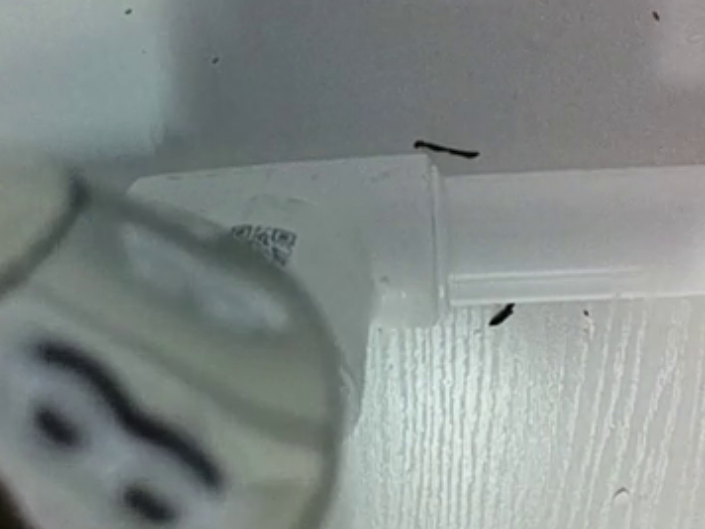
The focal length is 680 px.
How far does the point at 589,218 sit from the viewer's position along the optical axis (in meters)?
0.124

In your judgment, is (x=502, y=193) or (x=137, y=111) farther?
(x=137, y=111)

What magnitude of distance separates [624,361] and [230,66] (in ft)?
0.371

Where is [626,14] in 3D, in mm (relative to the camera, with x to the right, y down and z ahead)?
(59, -52, 131)

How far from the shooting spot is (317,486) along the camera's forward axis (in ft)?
0.569

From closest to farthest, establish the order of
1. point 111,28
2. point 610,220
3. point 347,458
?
1. point 610,220
2. point 111,28
3. point 347,458

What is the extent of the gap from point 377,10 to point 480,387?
0.088m

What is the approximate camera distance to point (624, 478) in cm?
16.2

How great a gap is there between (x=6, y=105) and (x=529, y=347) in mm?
141

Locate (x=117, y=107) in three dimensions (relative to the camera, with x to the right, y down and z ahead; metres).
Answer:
(-0.055, -0.037, 0.151)

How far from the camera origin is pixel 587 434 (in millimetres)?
160

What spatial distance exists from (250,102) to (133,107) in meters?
0.028

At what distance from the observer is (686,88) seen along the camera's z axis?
0.134 m

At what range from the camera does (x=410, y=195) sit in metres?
0.119

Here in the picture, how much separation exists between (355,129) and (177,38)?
0.148 feet

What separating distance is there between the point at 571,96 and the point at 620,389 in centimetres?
6.9

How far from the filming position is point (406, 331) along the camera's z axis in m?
0.158

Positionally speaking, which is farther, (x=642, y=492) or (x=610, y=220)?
(x=642, y=492)

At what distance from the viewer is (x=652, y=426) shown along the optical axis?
0.514 feet

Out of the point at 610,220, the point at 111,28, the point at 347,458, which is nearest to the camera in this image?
the point at 610,220

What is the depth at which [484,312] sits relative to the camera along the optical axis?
15.4 centimetres

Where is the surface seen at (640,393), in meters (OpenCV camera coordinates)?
(0.070, 0.031, 0.155)

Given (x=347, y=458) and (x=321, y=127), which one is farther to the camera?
(x=347, y=458)
